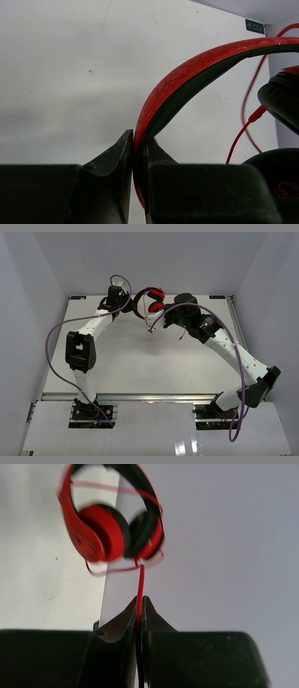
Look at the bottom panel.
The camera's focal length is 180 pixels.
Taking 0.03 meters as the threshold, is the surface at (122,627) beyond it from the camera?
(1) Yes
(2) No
1

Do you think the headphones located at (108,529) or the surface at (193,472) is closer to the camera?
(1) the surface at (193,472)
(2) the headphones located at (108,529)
2

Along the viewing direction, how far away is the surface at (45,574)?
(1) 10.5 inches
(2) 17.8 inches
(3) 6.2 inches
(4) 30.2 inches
2

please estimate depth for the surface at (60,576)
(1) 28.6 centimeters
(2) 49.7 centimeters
2

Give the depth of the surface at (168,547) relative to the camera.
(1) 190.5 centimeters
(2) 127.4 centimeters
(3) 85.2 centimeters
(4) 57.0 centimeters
4

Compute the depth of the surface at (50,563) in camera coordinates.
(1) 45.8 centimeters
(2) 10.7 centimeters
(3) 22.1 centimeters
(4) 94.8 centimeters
1

